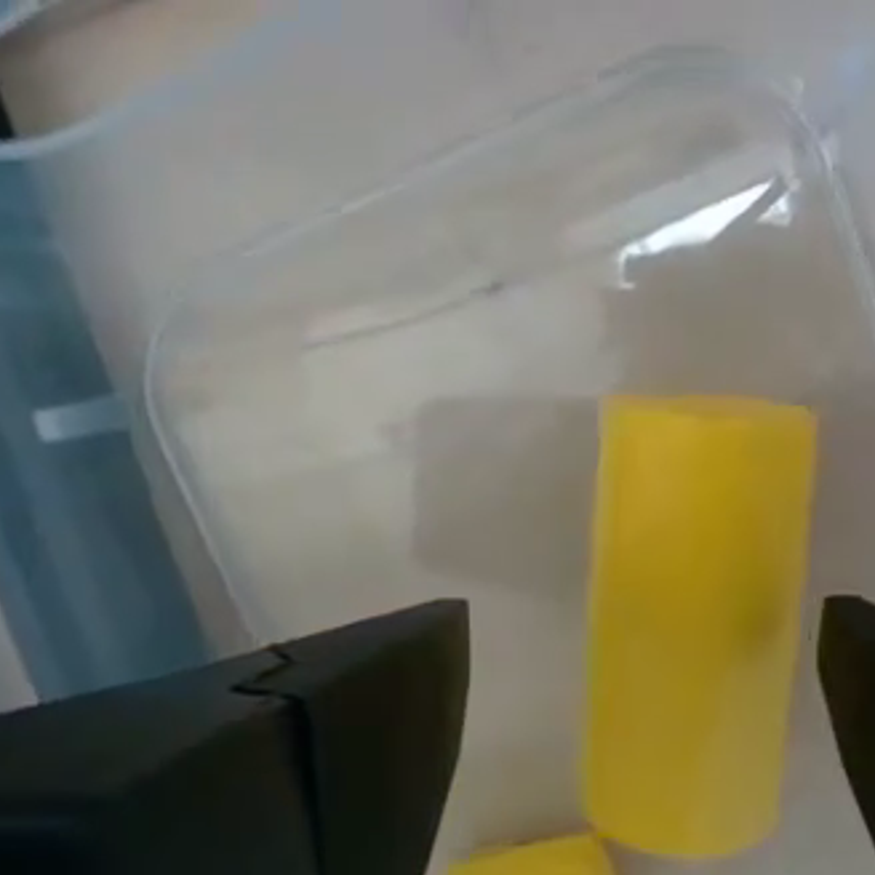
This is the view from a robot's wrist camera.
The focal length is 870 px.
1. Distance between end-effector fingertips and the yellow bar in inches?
0.4
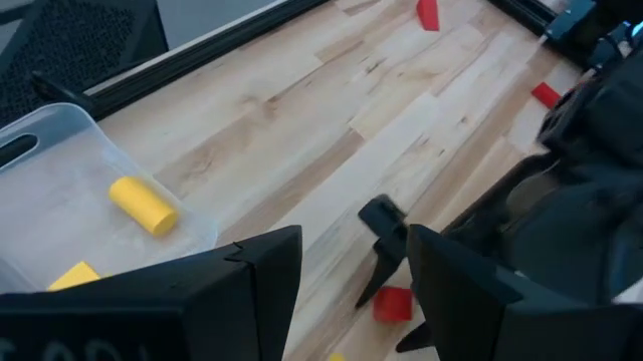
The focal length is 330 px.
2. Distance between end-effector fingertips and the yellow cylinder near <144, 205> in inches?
10.6
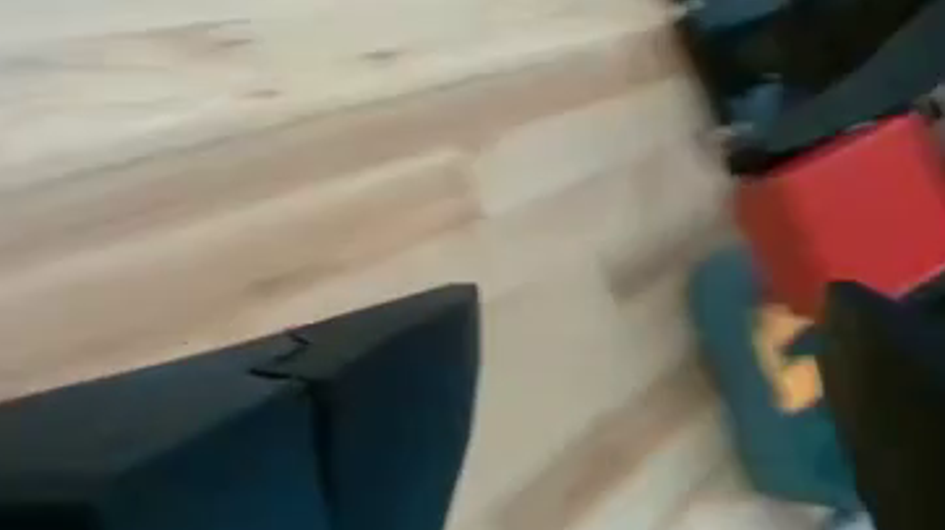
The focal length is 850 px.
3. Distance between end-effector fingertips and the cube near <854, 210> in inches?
2.6
